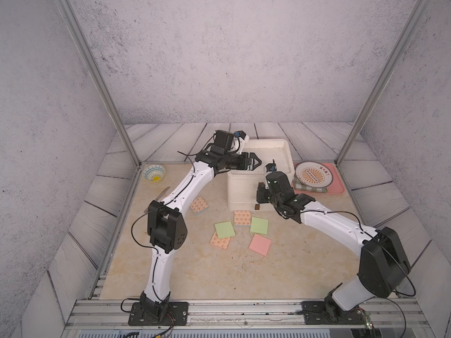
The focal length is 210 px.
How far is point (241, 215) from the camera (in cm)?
100.1
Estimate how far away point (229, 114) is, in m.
1.06
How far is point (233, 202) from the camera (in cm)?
97.3
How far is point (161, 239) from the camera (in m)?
0.57
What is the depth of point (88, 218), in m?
0.84
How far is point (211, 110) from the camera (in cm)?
103.6
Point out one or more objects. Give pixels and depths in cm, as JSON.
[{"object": "small patterned bowl", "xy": [154, 173], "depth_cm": 117.4}, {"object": "white patterned plate", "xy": [316, 174], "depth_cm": 116.1}]
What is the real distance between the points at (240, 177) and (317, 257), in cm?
46.0
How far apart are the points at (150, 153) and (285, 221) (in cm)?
83.2
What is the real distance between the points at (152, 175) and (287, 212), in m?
0.81
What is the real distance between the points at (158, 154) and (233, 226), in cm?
62.3
